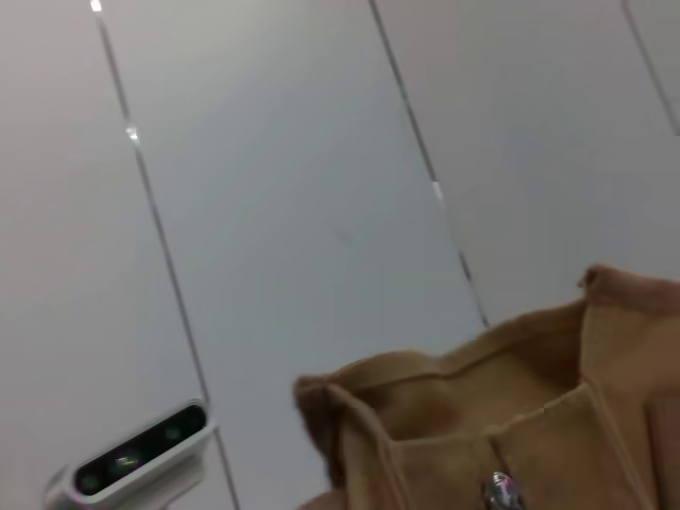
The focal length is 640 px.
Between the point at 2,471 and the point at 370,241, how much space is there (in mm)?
515

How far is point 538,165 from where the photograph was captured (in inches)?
29.42

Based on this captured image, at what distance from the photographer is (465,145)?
34.06 inches

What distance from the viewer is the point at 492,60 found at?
2.566 feet

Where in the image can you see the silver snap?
[499, 491]

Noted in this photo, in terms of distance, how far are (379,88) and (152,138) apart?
13.36 inches

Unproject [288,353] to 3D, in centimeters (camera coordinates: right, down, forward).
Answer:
(-7.6, 12.5, 83.0)

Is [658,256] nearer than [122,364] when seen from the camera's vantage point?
Yes

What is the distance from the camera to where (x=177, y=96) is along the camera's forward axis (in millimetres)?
858

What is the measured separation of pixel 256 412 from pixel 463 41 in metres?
0.54

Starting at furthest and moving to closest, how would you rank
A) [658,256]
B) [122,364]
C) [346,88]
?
[346,88] > [122,364] > [658,256]

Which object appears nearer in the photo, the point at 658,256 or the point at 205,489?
the point at 658,256

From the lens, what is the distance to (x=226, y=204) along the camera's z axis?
0.85 metres

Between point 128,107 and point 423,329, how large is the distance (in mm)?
491

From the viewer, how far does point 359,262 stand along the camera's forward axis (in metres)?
0.89

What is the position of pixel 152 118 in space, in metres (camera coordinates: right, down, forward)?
(-0.252, -0.179, 0.840)

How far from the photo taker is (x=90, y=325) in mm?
754

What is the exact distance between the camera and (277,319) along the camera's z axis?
0.83m
